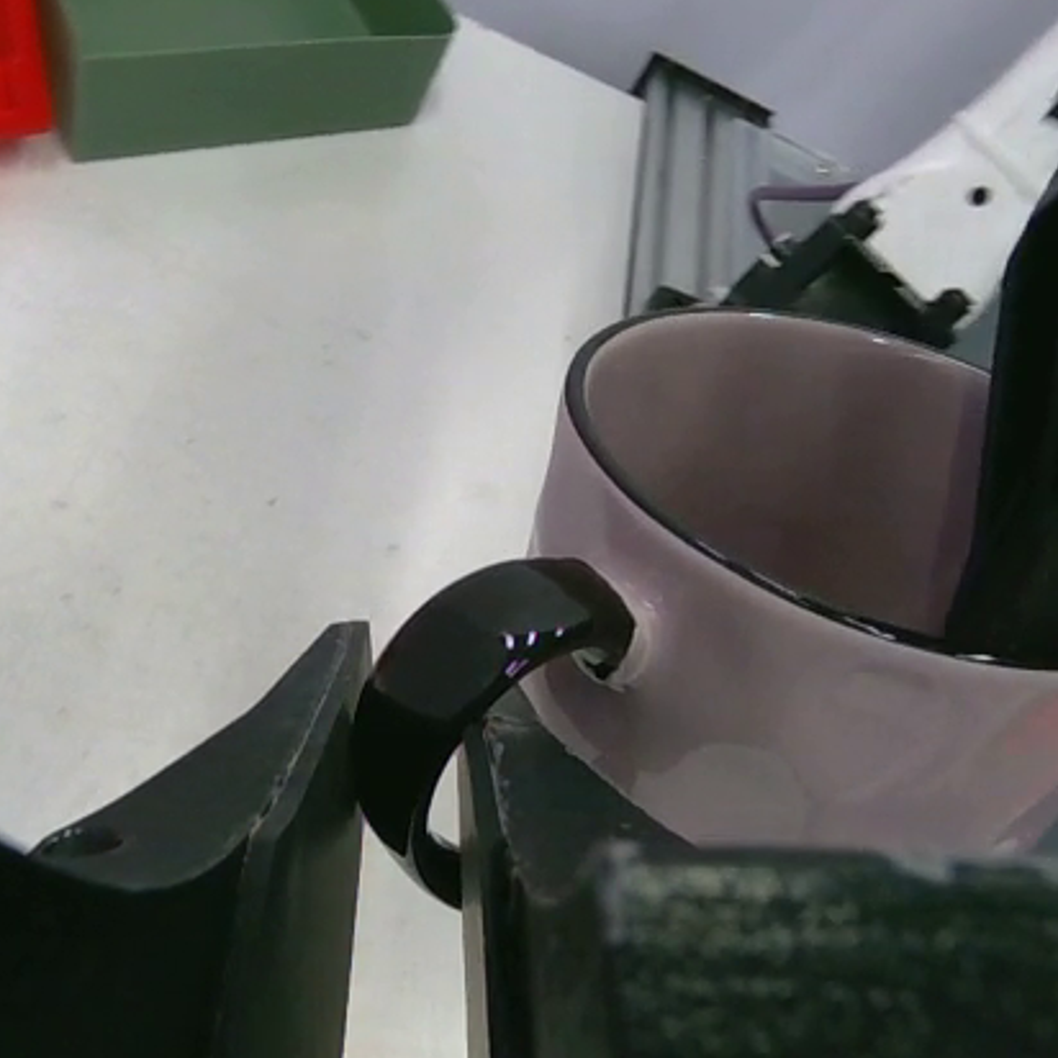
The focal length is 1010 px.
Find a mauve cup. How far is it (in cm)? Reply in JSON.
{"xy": [728, 599], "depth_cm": 11.3}
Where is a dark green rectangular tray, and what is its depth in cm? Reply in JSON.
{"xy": [204, 29], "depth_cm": 51.8}
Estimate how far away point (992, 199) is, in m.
0.35
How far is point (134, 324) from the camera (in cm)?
42.4
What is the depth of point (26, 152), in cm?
44.4
